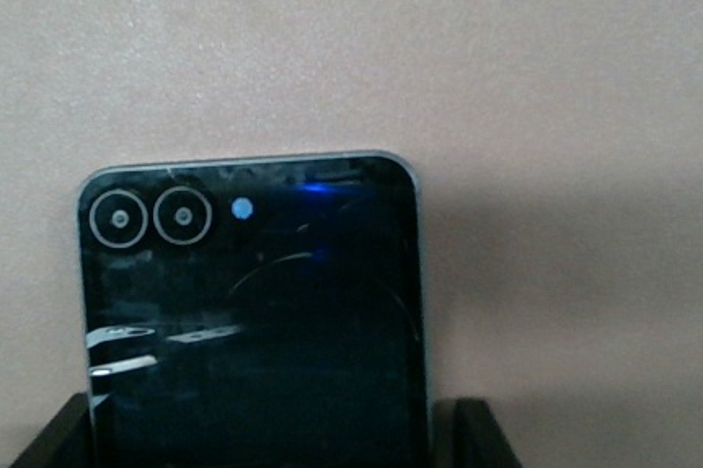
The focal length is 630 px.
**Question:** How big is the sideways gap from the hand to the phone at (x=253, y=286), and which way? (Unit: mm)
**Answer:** left: 4 millimetres

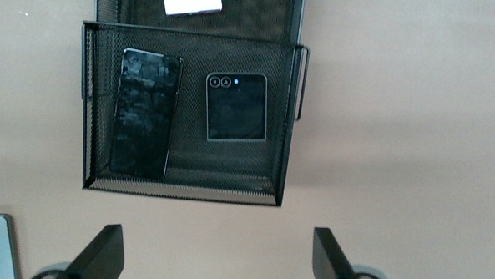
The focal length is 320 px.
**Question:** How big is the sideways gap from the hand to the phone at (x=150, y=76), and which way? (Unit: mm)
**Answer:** left: 95 millimetres

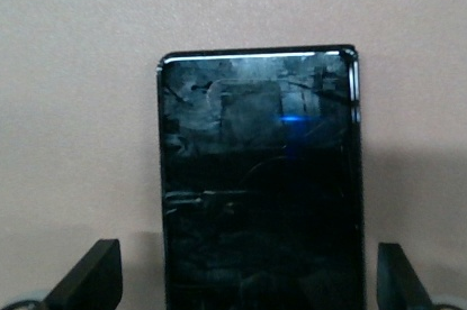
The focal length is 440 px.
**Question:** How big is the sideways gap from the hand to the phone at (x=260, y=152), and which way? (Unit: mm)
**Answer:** right: 4 millimetres

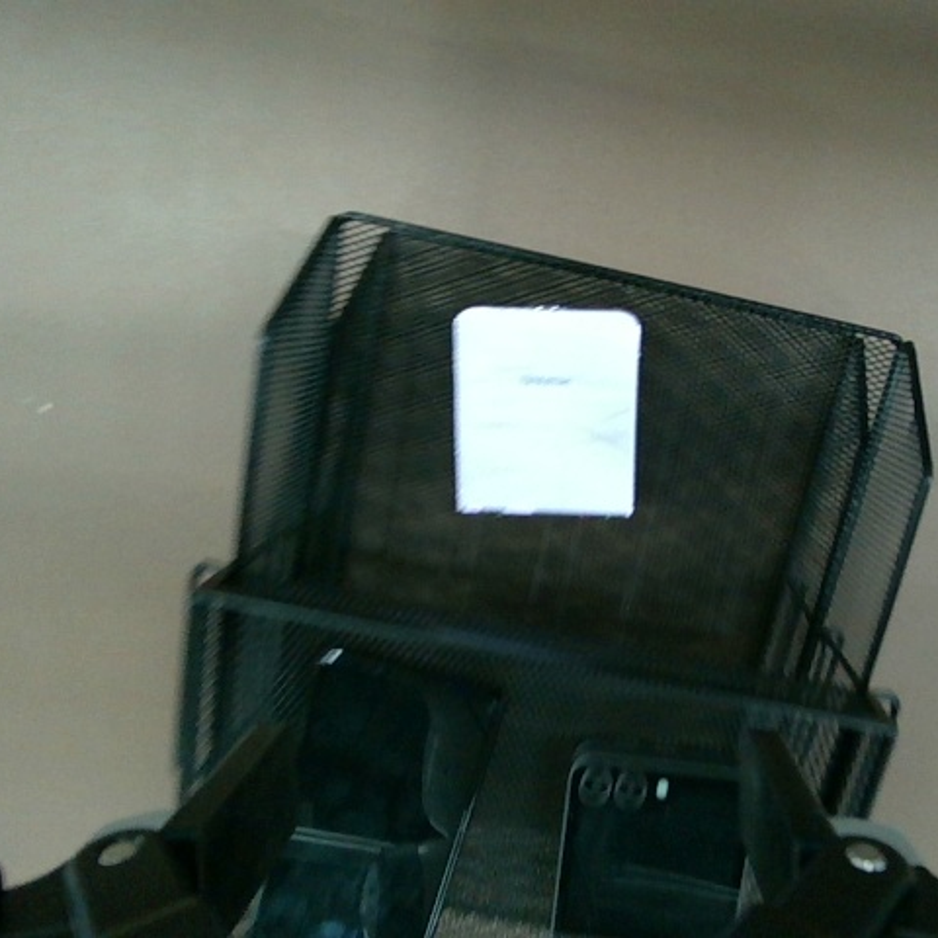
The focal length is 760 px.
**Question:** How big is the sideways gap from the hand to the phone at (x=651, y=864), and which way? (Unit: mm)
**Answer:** right: 40 millimetres

